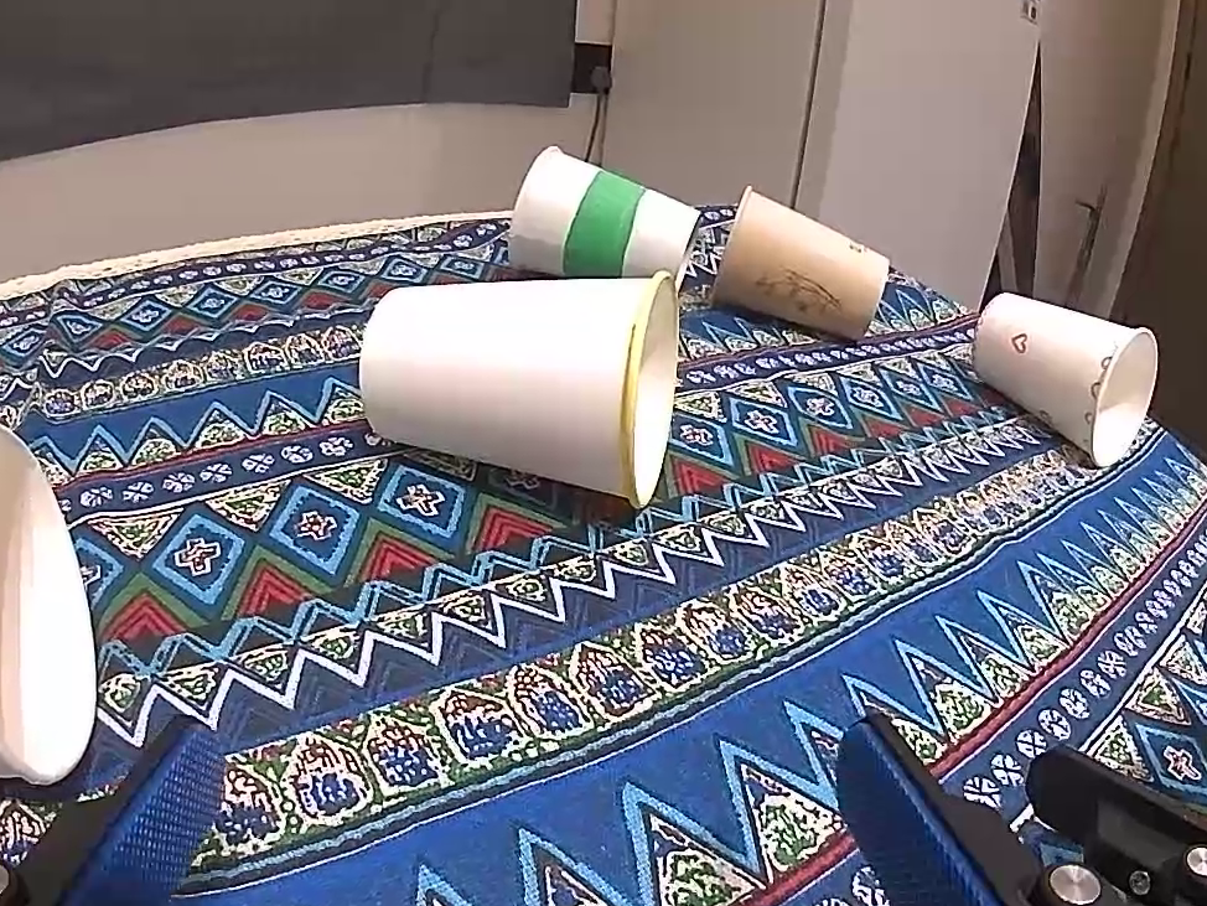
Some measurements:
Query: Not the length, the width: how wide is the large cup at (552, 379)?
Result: 6 centimeters.
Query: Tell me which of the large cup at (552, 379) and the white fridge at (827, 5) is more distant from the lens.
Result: The white fridge.
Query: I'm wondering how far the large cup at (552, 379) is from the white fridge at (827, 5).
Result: 82 centimeters.
